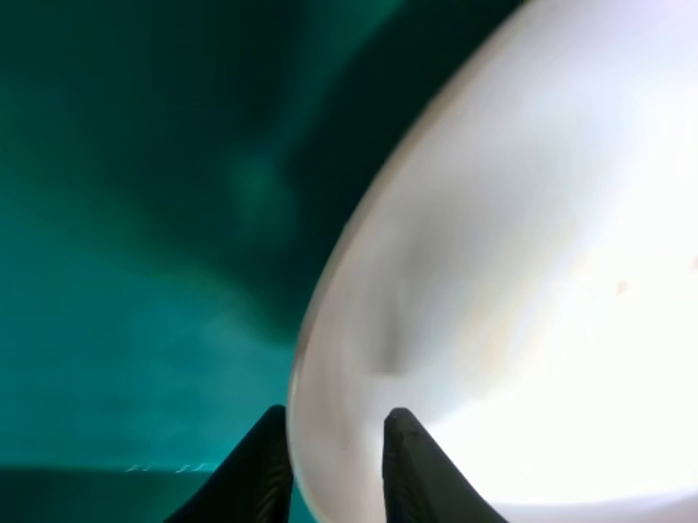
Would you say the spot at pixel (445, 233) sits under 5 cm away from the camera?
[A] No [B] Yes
A
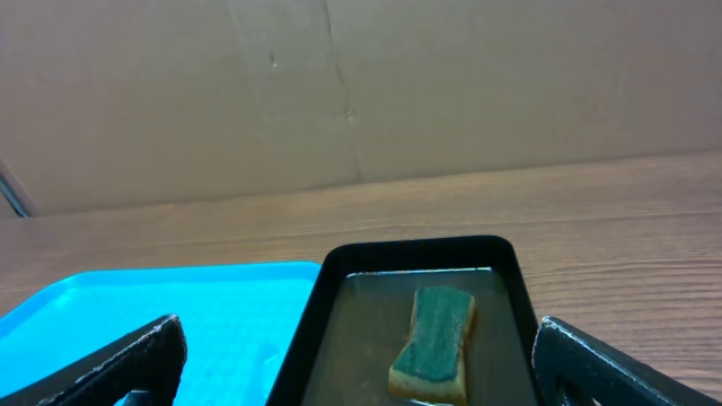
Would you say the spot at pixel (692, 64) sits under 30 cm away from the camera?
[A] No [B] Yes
A
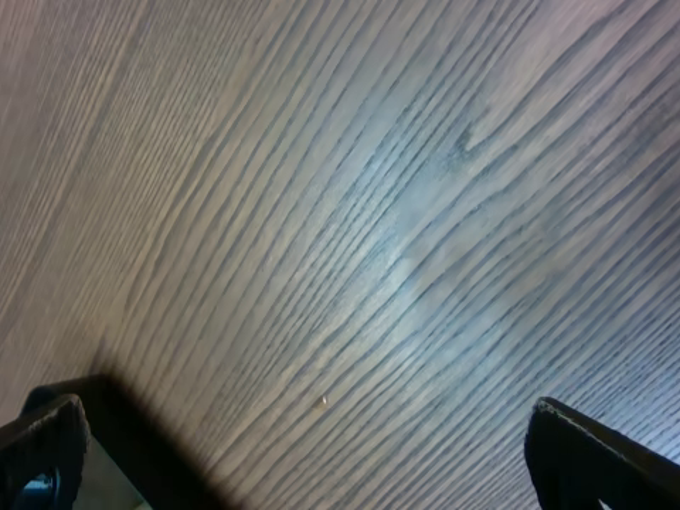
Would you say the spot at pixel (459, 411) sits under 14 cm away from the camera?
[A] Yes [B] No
B
